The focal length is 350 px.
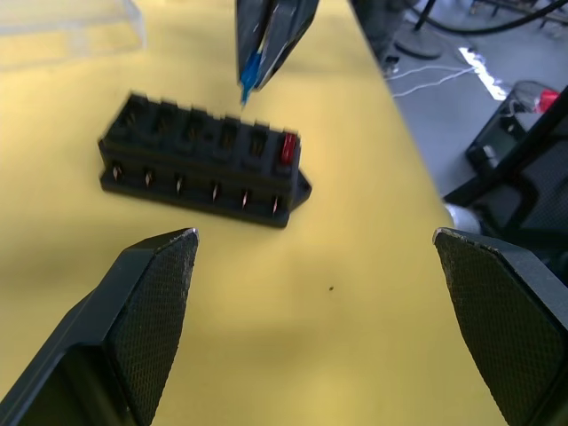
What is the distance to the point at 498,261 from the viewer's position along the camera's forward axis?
0.244 ft

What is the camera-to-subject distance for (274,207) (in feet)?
0.559

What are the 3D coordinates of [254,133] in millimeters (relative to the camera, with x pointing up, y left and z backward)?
(37, 15, -172)

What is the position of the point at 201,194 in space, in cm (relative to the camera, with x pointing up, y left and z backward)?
(0.7, 4.1, -17.1)

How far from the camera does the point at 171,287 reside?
82 mm

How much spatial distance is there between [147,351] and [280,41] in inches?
4.54

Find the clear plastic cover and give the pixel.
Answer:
(72, 27)

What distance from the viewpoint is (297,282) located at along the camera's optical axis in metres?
0.162

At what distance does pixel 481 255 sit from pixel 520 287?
0.014 metres

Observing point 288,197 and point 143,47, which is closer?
point 288,197

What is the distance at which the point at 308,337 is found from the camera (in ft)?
0.479

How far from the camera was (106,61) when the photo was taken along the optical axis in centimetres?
22.2

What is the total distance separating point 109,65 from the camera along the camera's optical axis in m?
0.220

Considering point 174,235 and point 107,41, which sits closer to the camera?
point 174,235

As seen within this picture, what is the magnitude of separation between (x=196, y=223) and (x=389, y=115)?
0.172 metres

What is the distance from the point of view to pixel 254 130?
0.172m

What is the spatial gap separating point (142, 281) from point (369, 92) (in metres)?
0.254

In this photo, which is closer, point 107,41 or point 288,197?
point 288,197
